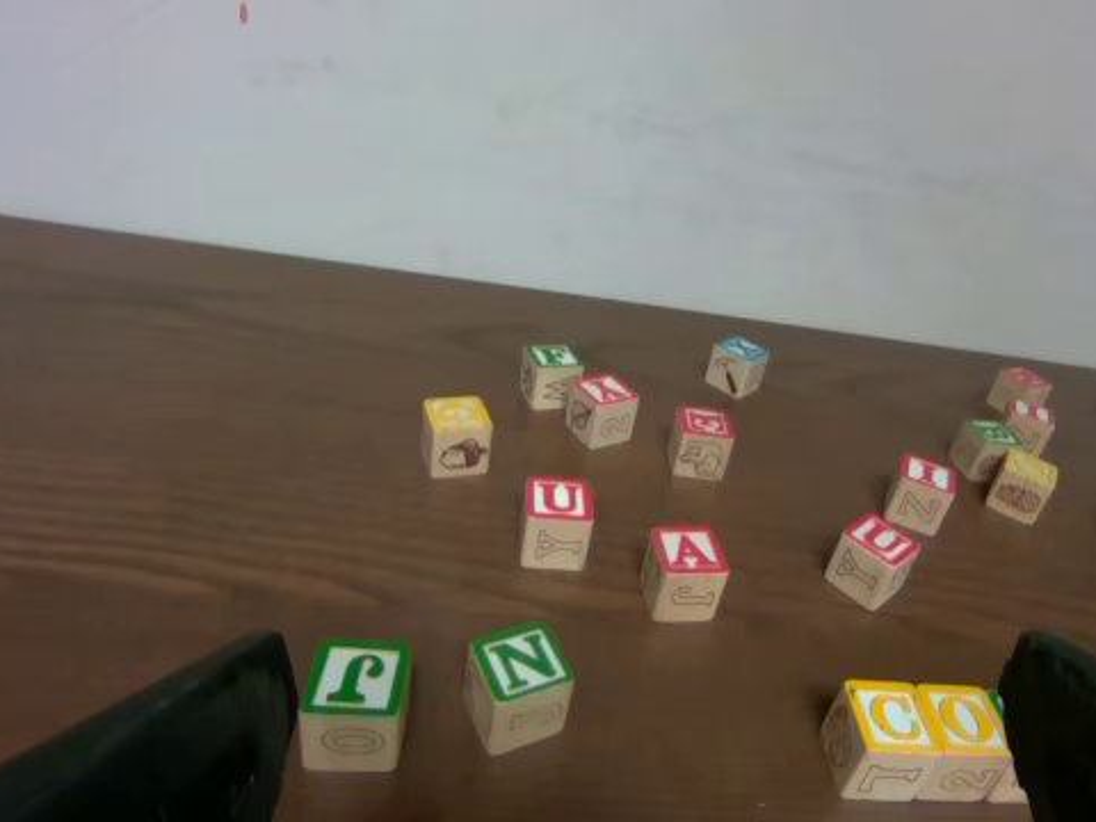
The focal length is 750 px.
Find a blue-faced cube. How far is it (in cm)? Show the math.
Position in the image: (740, 357)
Opposite edges: (711, 354), (760, 378)
Apparent size = sqrt((760 - 711)^2 + (378 - 354)^2) = 55 px
Physical size ≈ 3.8 cm
Depth = focal length * physical size / apparent size = 750 * 3.8 / 55 = 51.8 cm
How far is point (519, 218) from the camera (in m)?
0.59
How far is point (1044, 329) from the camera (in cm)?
69.1
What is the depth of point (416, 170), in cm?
55.8
